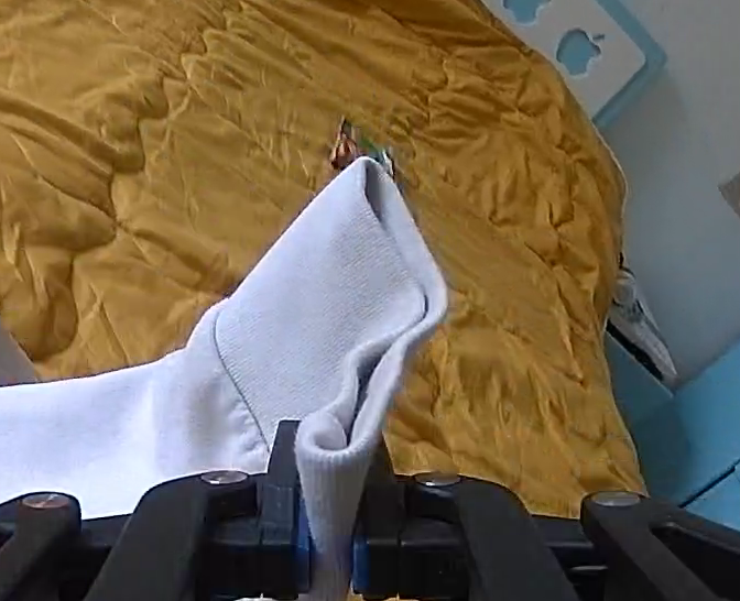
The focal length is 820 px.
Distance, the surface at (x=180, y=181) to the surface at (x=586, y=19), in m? Somewhere around 1.366 m.
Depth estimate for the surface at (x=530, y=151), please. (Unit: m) Maybe 1.496 m.
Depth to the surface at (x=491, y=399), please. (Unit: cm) I'd say 81.8 cm.
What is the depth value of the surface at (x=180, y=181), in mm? Roughly 655 mm.
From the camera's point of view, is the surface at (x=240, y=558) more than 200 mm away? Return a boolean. False
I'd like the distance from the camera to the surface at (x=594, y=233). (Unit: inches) It's roughly 60.0 in from the lens.
